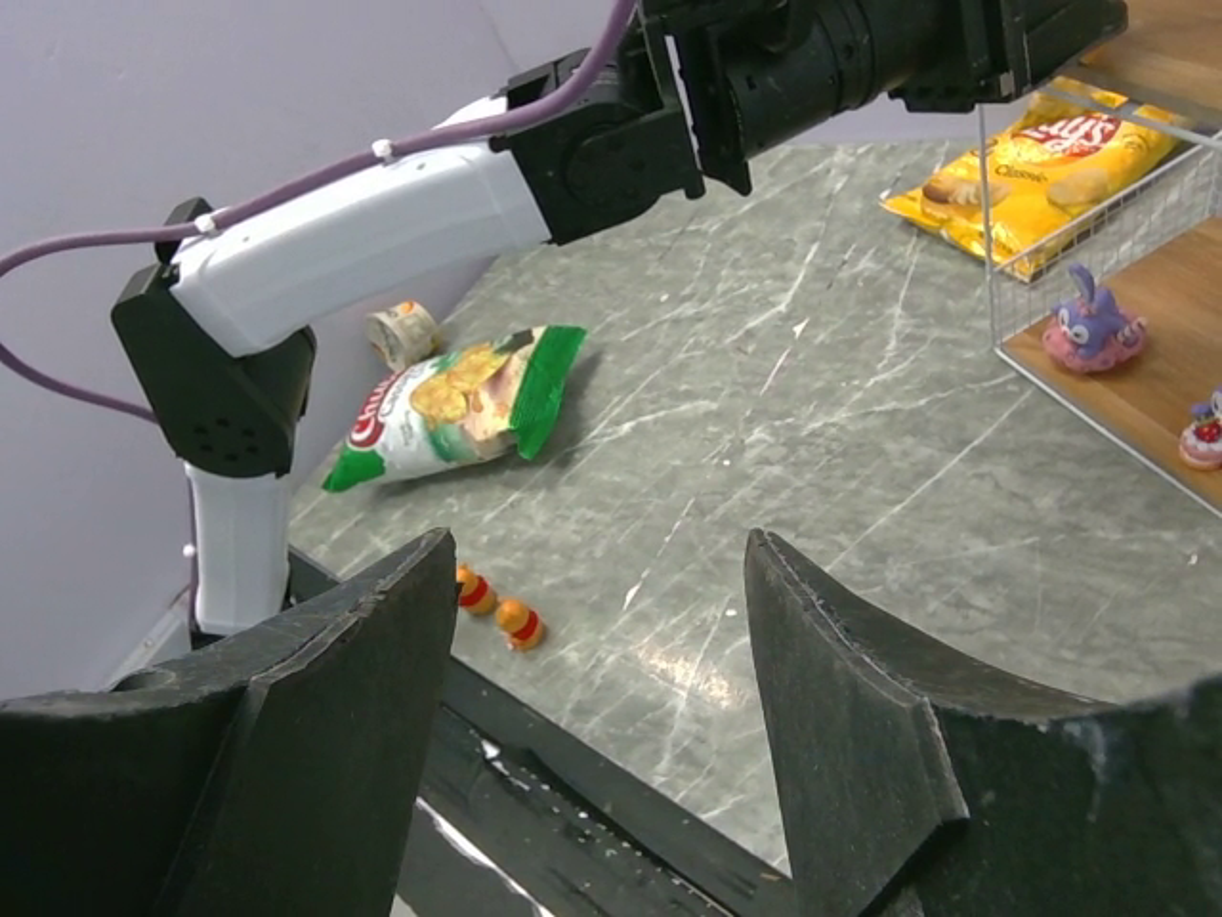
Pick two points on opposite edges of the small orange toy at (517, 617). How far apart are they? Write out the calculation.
True span ≈ 4.4 cm
Edge pixels: (508, 600), (533, 646)
Span in the image = √((533 - 508)² + (646 - 600)²) = 52 px
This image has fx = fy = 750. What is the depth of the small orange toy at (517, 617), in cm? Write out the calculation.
Distance from the camera = focal length × true span / span in the image = 750 × 4.4 / 52 = 63.5 cm
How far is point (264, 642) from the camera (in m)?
0.088
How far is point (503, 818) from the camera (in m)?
0.534
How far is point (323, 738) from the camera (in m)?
0.084
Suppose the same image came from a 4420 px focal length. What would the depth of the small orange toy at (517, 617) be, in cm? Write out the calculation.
Distance from the camera = focal length × true span / span in the image = 4420 × 4.4 / 52 = 374.0 cm
